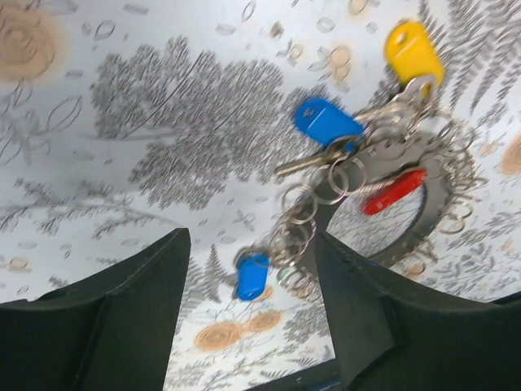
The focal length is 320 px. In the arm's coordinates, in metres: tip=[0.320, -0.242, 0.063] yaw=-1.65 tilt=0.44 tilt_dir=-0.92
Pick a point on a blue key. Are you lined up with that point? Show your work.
Blue key: at (326, 123)
Spot straight below the gripper: (226, 188)
Error right in the picture ≈ 0.055 m
Error up in the picture ≈ 0.035 m
Picture right, in the arm's axes = (cos(yaw), sin(yaw)) = (cos(-1.65), sin(-1.65)) = (-0.079, -0.997)
Picture up, in the arm's axes = (-sin(yaw), cos(yaw)) = (0.997, -0.079)
Move = error right × picture right + error up × picture up = 0.055 × (-0.079, -0.997) + 0.035 × (0.997, -0.079) = (0.031, -0.058) m
New position = tip + move = (0.320, -0.242) + (0.031, -0.058) = (0.351, -0.300) m
Length of the move = √(0.031² + (-0.058)²) = 0.066 m
Lined up (within 0.02 m)? 0.066 ≥ 0.02, so no
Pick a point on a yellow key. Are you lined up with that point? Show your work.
Yellow key: at (413, 50)
Spot straight below the gripper: (226, 188)
Error right in the picture ≈ 0.103 m
Error up in the picture ≈ 0.070 m
Picture right, in the arm's axes = (cos(yaw), sin(yaw)) = (cos(-1.65), sin(-1.65)) = (-0.079, -0.997)
Picture up, in the arm's axes = (-sin(yaw), cos(yaw)) = (0.997, -0.079)
Move = error right × picture right + error up × picture up = 0.103 × (-0.079, -0.997) + 0.070 × (0.997, -0.079) = (0.062, -0.108) m
New position = tip + move = (0.320, -0.242) + (0.062, -0.108) = (0.382, -0.350) m
Length of the move = √(0.062² + (-0.108)²) = 0.125 m
Lined up (within 0.02 m)? 0.125 ≥ 0.02, so no
